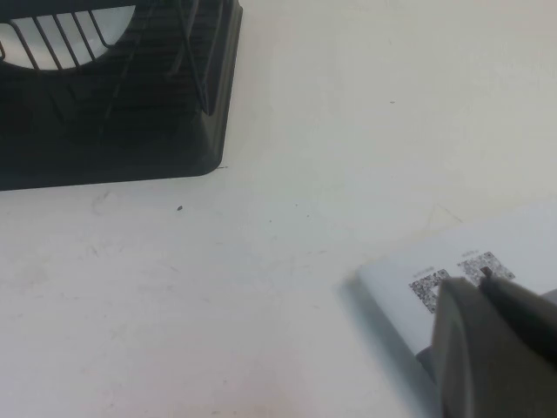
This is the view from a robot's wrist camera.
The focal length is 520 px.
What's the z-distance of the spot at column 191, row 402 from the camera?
Approximately 9.4 in.
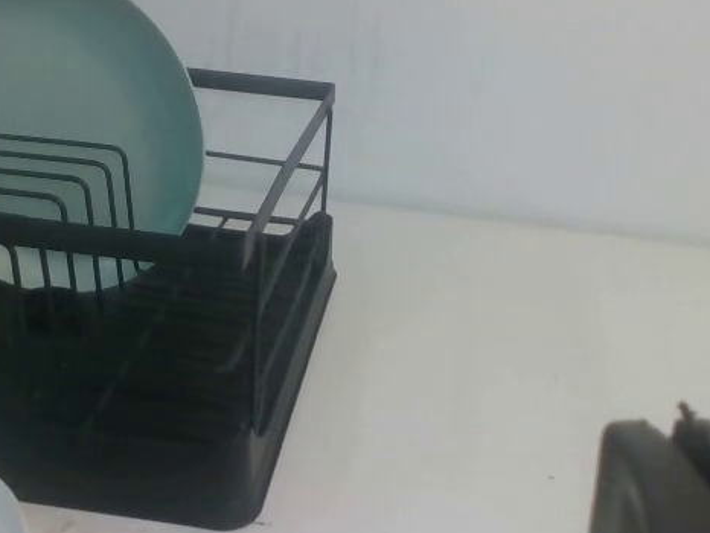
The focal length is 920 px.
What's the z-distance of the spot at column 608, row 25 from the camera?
Approximately 27.9 in.
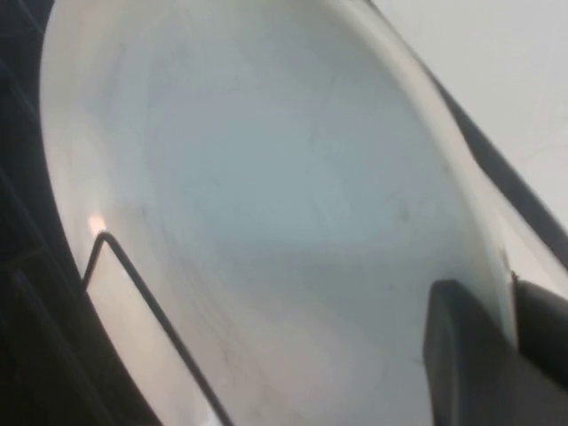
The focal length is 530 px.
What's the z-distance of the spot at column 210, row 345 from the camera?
Approximately 7.6 in.
